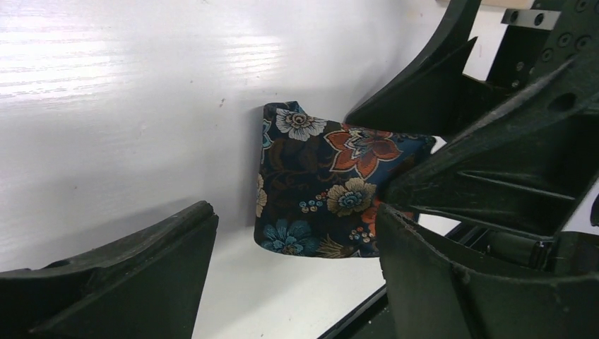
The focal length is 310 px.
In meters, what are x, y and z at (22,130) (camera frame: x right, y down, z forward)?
(-0.109, -0.017, 0.117)

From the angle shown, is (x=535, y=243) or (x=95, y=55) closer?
(x=95, y=55)

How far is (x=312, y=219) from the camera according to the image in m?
0.156

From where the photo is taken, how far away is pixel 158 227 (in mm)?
106

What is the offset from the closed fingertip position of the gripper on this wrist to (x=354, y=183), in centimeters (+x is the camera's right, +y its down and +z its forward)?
(3.0, -1.2, 0.1)

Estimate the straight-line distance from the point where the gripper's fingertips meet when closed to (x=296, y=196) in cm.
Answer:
0.6

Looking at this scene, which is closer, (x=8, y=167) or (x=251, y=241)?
(x=8, y=167)

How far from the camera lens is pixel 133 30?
0.137m

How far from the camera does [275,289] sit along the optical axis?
0.211m

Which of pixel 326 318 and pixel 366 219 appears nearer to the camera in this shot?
pixel 366 219

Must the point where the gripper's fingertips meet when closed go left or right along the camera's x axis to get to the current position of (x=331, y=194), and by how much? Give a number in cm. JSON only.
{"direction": "right", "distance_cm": 1.9}

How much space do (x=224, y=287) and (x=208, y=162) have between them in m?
0.078

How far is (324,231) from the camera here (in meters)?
0.158

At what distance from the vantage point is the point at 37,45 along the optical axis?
0.117 m

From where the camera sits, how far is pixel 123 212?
14.4 cm

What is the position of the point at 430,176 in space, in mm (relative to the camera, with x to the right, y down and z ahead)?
(59, 2, 142)

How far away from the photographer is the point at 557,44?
149 mm

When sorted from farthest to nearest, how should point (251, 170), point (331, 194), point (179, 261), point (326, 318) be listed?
point (326, 318) → point (251, 170) → point (331, 194) → point (179, 261)

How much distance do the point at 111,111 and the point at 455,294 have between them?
0.148 metres

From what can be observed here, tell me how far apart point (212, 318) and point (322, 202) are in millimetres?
101

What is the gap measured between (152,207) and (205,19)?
99 millimetres

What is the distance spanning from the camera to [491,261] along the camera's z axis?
78 mm

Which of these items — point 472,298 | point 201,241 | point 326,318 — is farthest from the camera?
point 326,318

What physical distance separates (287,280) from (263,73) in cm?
14.1

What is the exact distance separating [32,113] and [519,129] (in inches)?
7.79

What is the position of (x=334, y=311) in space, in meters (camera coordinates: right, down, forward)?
(0.026, 0.117, 0.257)

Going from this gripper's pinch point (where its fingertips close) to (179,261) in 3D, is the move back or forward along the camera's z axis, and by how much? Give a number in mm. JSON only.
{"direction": "back", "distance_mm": 42}
